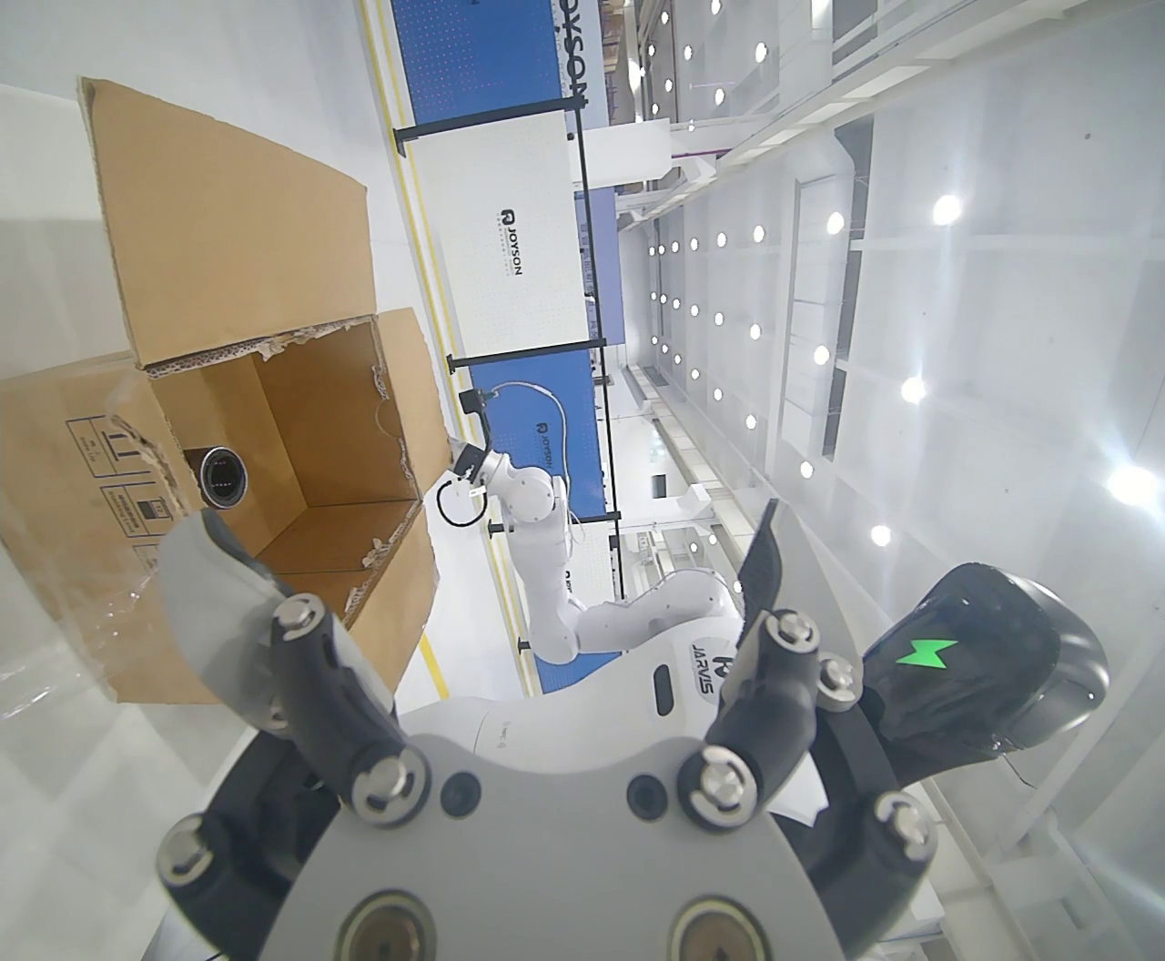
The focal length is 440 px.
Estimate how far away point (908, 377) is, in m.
4.987
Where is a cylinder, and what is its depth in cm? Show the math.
Location: (223, 477)
Endpoints: (208, 447), (233, 506)
Size in the image = √((233 − 208)² + (506 − 447)²) = 64 px
Actual size ≈ 5.0 cm
Distance = focal length × actual size ÷ size in the image = 440 × 5.0 ÷ 64 = 34.4 cm
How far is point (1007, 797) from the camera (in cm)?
383.7
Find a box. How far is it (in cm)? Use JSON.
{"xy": [299, 436], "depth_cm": 52.1}
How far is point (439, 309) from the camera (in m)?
2.870
